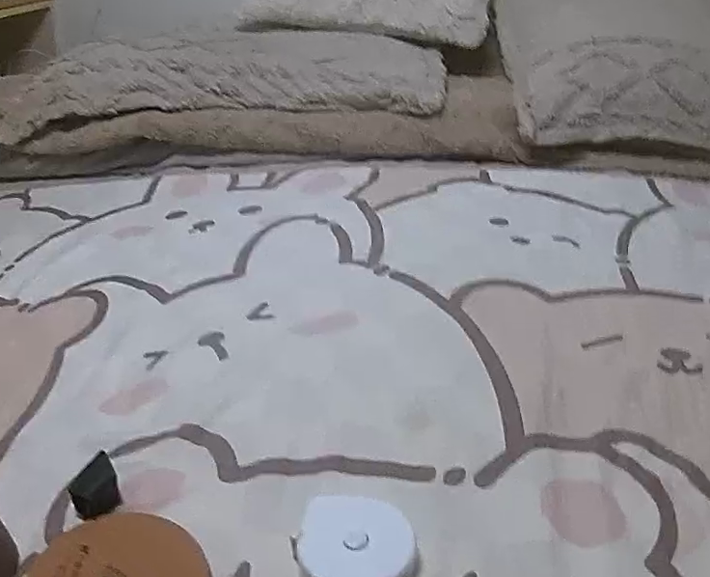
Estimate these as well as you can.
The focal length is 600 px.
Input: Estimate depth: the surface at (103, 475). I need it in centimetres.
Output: Around 27.2 cm.
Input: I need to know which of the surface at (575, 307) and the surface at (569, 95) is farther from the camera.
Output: The surface at (569, 95).
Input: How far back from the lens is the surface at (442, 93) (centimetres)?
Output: Around 78.4 cm.
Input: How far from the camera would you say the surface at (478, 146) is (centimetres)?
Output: Around 75.9 cm.
